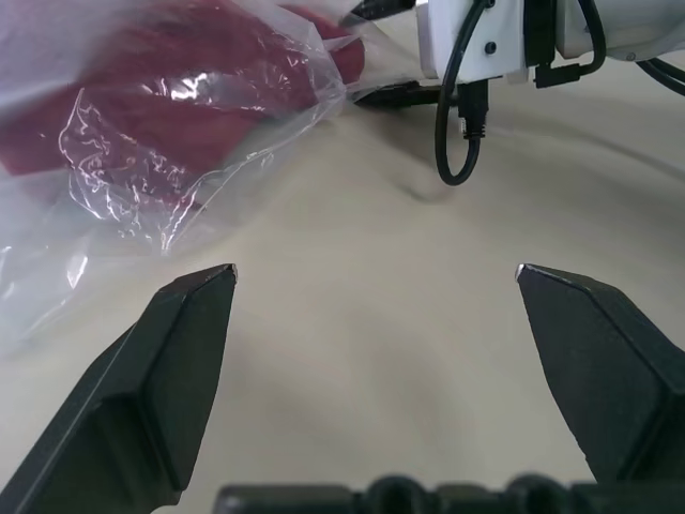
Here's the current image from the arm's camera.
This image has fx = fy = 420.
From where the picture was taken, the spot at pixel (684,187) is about 25 cm away.
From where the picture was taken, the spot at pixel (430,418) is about 15 cm away.
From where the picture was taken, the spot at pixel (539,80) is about 22 cm away.
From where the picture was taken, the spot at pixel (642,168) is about 25 cm away.
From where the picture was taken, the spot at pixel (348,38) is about 27 cm away.
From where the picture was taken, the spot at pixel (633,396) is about 6 cm away.
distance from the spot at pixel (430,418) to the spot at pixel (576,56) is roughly 19 cm
